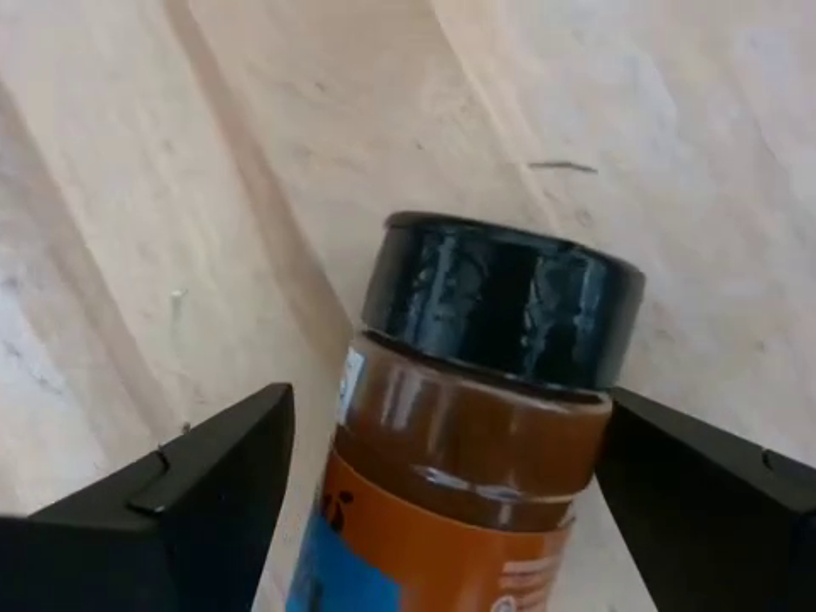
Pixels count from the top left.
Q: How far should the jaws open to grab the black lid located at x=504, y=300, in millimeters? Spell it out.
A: Nineteen millimetres.
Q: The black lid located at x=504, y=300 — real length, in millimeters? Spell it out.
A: Forty-one millimetres.
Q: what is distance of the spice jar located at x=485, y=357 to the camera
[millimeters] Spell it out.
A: Seventy-six millimetres.
